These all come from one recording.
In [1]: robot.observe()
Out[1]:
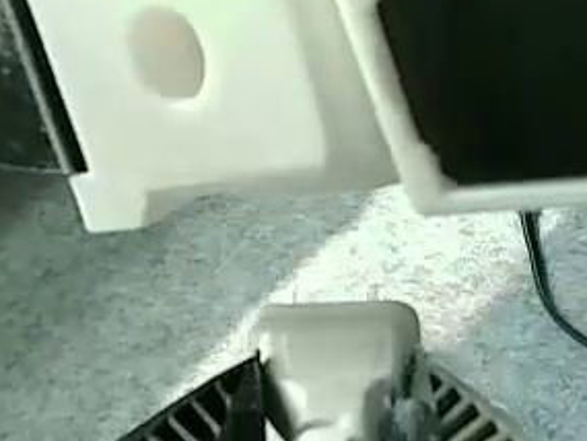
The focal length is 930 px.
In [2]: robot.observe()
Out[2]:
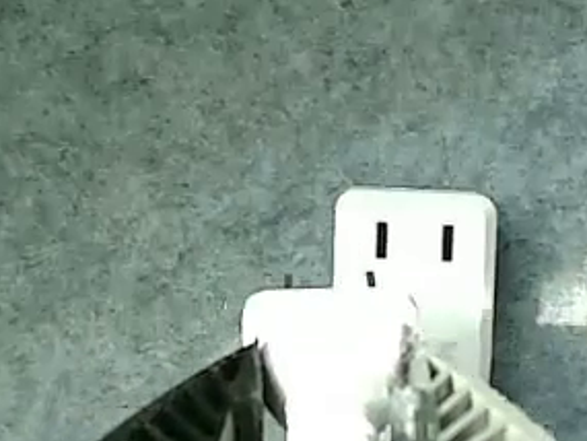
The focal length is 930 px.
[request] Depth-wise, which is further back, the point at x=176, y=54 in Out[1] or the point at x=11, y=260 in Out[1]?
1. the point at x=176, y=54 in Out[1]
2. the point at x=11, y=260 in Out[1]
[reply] 2
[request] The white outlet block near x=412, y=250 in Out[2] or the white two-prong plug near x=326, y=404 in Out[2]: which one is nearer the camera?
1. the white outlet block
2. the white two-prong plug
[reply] 2
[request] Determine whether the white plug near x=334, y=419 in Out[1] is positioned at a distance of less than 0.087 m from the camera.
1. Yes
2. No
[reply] 2
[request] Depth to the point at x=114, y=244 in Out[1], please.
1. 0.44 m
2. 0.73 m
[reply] 1
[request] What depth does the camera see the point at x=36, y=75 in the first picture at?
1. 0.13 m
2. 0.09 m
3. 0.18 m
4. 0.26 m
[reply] 1
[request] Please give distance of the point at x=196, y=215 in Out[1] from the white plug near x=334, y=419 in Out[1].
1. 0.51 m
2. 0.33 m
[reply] 2
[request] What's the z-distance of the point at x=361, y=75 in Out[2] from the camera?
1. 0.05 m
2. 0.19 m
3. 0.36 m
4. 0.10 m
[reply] 2
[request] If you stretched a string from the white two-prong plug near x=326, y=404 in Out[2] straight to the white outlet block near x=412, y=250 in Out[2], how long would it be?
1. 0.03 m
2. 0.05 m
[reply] 2
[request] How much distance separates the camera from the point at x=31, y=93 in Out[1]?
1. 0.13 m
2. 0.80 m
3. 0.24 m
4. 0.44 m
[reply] 1
